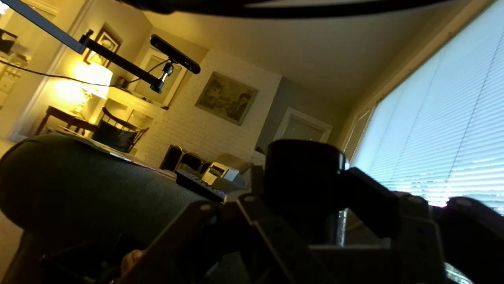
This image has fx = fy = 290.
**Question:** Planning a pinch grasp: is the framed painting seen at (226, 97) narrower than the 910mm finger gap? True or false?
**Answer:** true

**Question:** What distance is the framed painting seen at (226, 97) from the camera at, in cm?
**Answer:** 402.4cm

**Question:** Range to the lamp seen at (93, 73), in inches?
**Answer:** 160.1in

